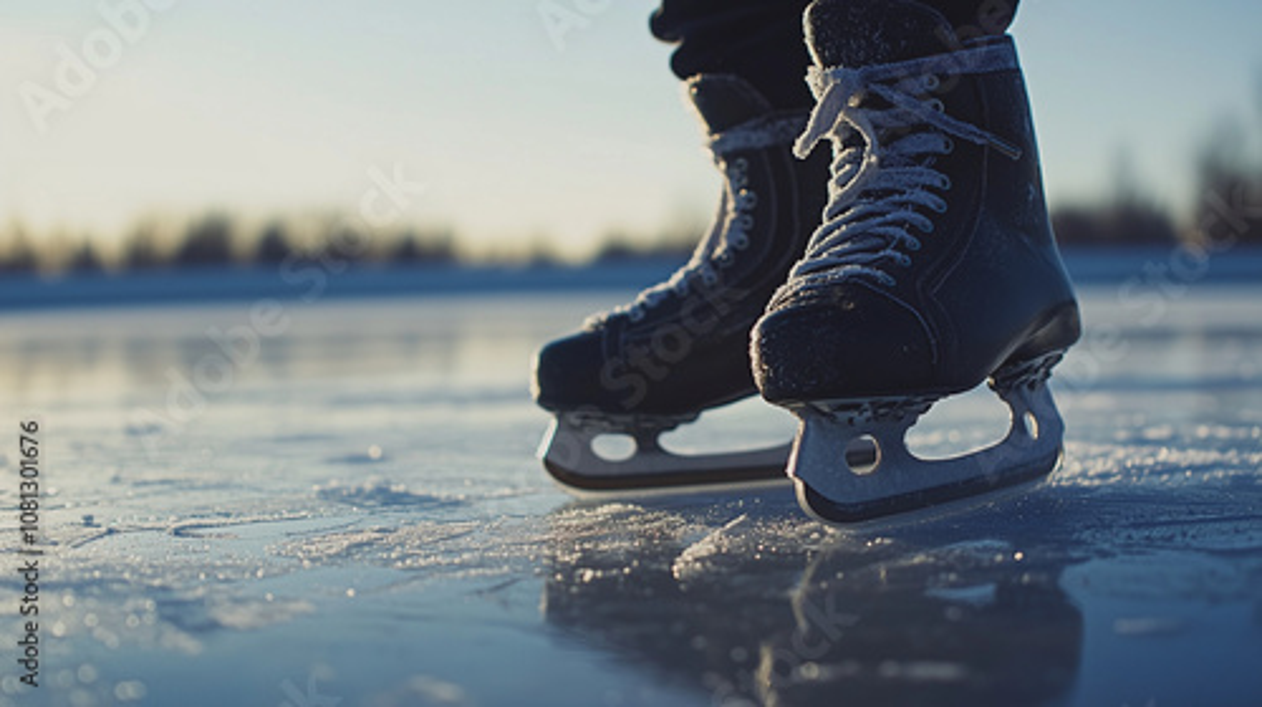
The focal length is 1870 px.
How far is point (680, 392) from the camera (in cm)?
117.7
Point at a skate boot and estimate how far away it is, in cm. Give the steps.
Position in the image: (687, 314)
Edge pixels: (601, 486), (803, 107)
Span in the image = √((803 - 601)² + (486 - 107)²) = 429 px
True span ≈ 26.9 cm
Distance from the camera = focal length × true span / span in the image = 1870 × 26.9 / 429 = 117.3 cm
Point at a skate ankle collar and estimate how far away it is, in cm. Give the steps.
Position in the image: (887, 89)
Edge pixels: (816, 107), (1015, 69)
Span in the image = √((1015 - 816)² + (107 - 69)²) = 203 px
True span ≈ 11.0 cm
Distance from the camera = focal length × true span / span in the image = 1870 × 11.0 / 203 = 101.3 cm
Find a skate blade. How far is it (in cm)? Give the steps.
Position in the image: (907, 481)
Edge pixels: (791, 475), (1061, 440)
Span in the image = √((1061 - 791)² + (475 - 440)²) = 272 px
True span ≈ 14.1 cm
Distance from the camera = focal length × true span / span in the image = 1870 × 14.1 / 272 = 96.9 cm
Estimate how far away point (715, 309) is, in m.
1.17
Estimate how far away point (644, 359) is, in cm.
116.8
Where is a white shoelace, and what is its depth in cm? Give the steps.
Position in the image: (879, 165)
Edge pixels: (778, 299), (937, 56)
Span in the image = √((937 - 778)² + (299 - 56)²) = 290 px
True span ≈ 15.6 cm
Distance from the camera = focal length × true span / span in the image = 1870 × 15.6 / 290 = 100.6 cm
